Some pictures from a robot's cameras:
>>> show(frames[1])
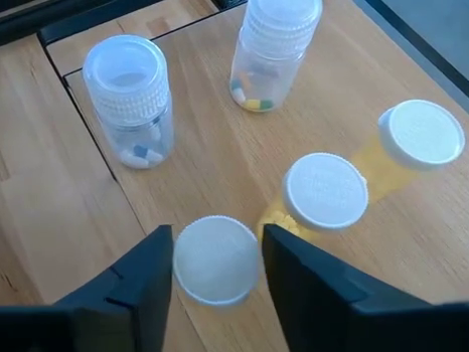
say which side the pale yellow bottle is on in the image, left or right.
right

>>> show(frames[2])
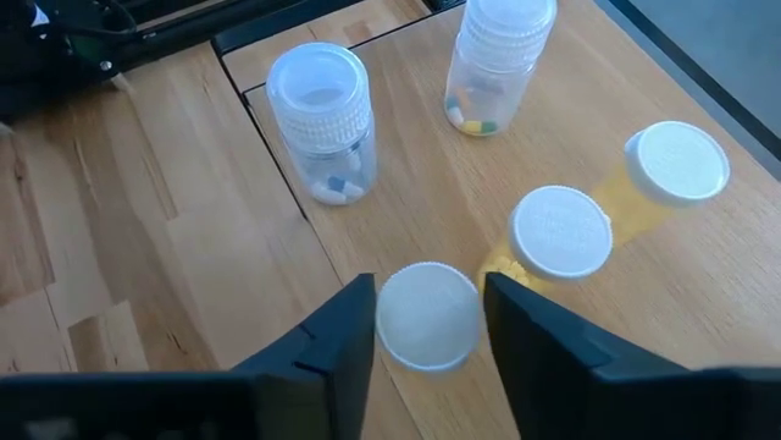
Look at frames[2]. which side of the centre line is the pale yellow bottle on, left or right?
right

